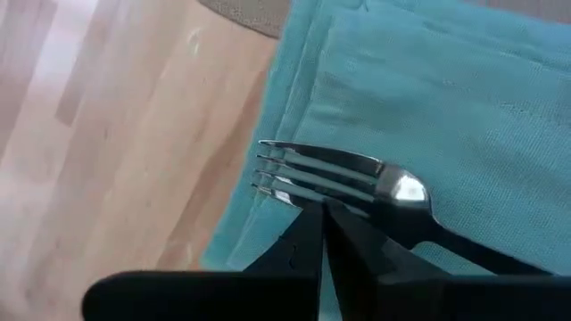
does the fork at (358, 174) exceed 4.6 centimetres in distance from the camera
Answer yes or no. Yes.
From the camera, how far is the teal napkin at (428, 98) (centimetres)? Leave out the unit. 10.2
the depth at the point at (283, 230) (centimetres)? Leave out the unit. 11.7
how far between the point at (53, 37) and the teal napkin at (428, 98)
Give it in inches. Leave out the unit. 8.0
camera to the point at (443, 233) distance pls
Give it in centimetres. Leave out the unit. 9.6
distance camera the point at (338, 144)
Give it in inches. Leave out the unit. 4.4
